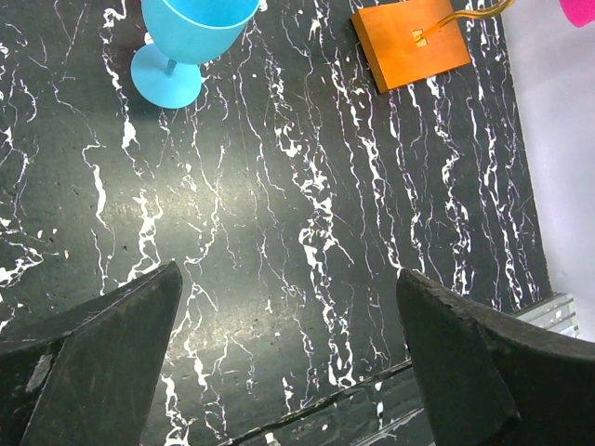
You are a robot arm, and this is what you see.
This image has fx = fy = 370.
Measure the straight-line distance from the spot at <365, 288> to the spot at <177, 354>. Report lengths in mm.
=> They're about 256 millimeters apart.
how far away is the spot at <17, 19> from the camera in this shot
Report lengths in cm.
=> Roughly 33.7 centimeters from the viewpoint.
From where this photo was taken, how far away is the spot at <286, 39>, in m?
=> Around 0.475 meters.
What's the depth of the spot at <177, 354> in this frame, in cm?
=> That's 37.9 centimeters.
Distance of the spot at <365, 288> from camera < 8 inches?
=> no
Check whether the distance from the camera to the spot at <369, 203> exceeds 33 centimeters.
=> yes
